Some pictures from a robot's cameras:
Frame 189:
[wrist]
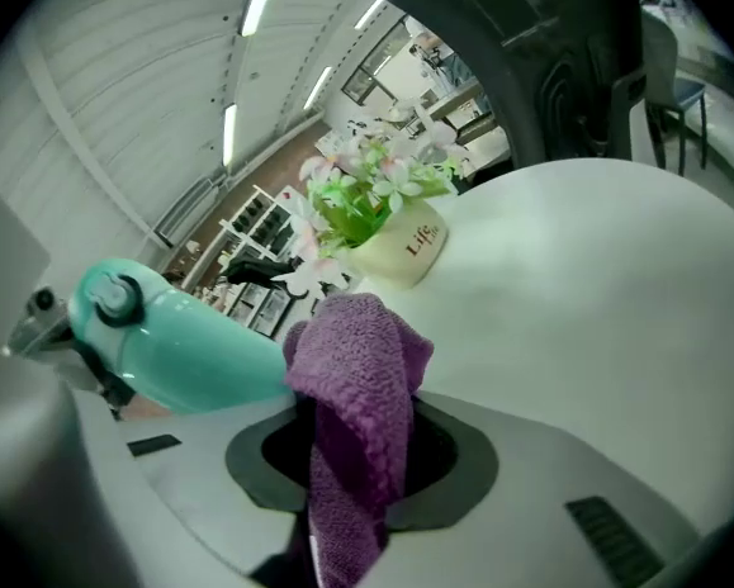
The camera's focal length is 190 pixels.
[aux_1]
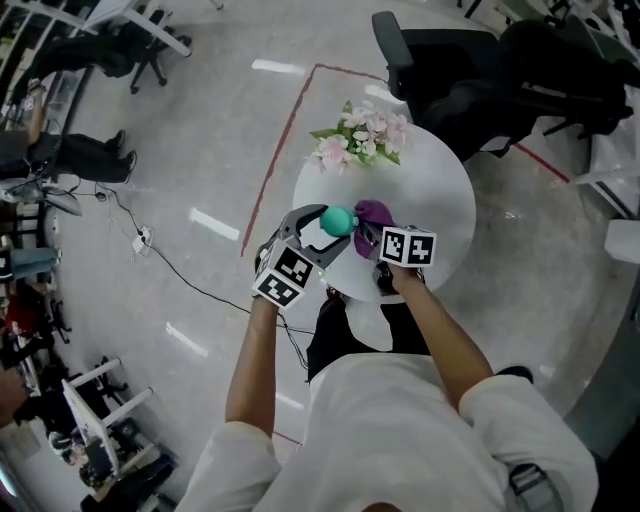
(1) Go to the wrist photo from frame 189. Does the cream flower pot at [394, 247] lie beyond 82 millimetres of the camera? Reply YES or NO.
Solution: YES
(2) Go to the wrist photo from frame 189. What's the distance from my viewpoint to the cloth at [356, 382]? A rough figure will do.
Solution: 68 millimetres
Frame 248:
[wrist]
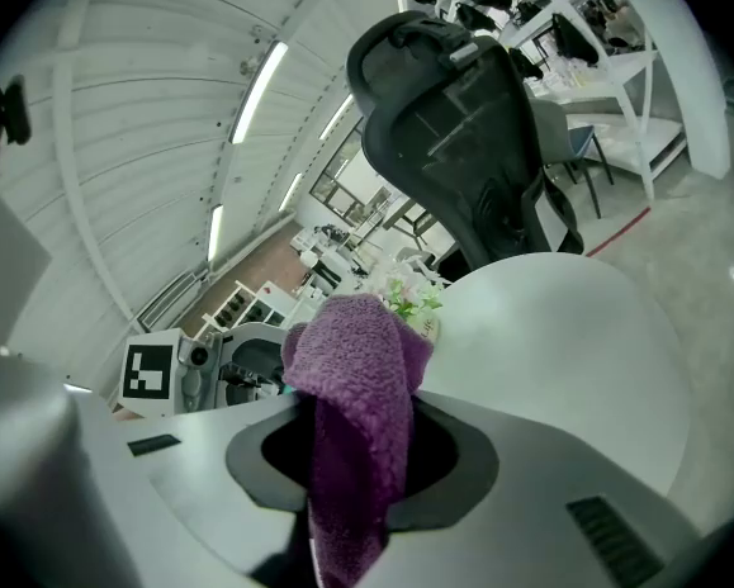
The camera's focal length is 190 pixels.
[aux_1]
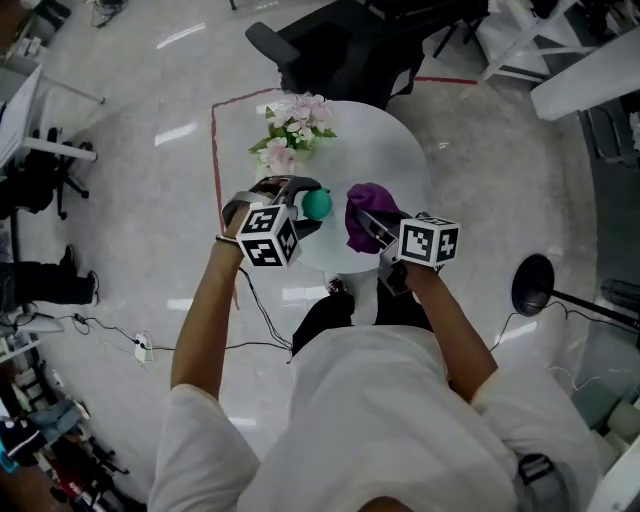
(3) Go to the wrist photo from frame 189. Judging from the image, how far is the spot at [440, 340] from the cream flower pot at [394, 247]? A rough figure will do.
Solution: 101 millimetres
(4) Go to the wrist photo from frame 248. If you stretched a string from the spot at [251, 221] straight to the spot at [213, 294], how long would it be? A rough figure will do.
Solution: 1975 millimetres
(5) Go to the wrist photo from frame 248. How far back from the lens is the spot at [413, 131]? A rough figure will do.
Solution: 258 millimetres
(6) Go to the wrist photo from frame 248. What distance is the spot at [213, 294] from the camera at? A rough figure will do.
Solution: 3374 millimetres
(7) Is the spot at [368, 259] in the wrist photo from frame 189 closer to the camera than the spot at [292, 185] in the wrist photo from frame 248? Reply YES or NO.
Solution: YES
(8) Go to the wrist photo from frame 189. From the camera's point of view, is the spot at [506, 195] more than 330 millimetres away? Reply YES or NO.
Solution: NO
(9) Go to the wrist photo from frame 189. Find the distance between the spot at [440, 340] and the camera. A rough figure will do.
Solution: 155 millimetres
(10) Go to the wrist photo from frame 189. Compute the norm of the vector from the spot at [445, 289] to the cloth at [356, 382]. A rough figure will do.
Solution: 143 millimetres
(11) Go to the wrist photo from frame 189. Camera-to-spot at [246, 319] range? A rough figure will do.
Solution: 3147 millimetres
